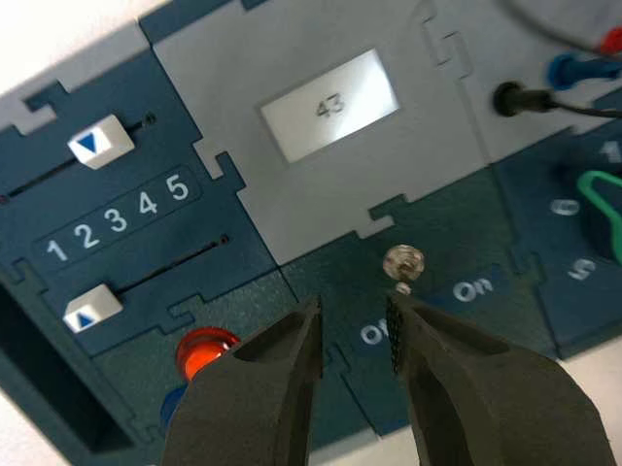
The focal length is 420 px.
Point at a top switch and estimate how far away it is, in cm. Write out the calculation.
Pixel: (100, 143)
Opposite edges: (77, 157), (125, 129)
Size in the image = √((125 - 77)² + (157 - 129)²) = 56 px
True size ≈ 1.9 cm
Distance = focal length × true size / size in the image = 420 × 1.9 / 56 = 14.2 cm
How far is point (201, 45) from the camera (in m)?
0.15
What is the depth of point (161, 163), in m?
0.17
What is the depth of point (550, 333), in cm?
20.1
